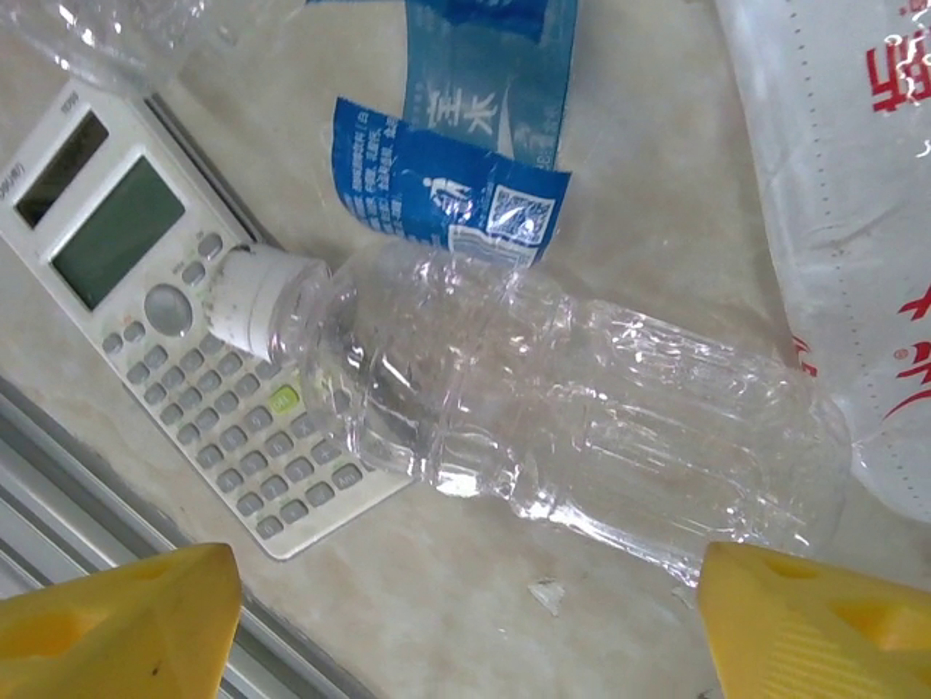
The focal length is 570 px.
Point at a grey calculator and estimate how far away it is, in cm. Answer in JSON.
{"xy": [159, 291], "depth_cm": 19.2}
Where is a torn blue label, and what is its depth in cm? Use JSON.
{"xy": [438, 191], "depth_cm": 11.0}
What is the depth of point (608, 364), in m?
0.180
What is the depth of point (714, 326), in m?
0.169
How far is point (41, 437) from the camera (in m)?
0.248
